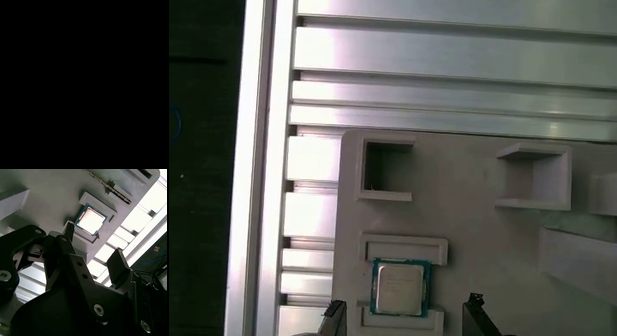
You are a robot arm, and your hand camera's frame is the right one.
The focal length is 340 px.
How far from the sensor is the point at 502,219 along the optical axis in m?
0.236

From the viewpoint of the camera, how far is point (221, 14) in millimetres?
1113

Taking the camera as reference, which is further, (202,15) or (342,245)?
(202,15)

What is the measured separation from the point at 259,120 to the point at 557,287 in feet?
0.793

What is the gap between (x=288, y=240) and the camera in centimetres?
23.9

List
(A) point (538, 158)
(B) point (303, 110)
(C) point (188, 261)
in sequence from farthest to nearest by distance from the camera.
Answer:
(C) point (188, 261) → (B) point (303, 110) → (A) point (538, 158)

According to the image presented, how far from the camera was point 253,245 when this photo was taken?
23.7cm

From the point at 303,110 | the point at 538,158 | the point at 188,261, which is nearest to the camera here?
the point at 538,158

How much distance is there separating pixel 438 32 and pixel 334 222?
0.157 metres

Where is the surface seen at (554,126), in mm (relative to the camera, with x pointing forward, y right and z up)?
(249, 117, 30)

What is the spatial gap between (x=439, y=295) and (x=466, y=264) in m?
0.028

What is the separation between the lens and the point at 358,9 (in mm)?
250

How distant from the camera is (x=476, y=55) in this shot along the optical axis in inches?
9.87

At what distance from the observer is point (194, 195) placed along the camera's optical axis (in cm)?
106.8

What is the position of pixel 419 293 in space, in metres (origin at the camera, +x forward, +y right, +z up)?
(0.217, 0.017, -0.081)

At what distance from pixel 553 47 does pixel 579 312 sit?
0.625 ft

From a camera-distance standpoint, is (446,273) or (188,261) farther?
(188,261)

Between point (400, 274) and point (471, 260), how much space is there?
0.052 m

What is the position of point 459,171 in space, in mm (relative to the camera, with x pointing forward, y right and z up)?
(238, 46, -2)

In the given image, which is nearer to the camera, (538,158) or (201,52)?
(538,158)

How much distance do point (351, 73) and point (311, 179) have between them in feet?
0.270

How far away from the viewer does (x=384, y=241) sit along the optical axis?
0.727 feet

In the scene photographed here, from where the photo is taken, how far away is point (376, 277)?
21.8 cm
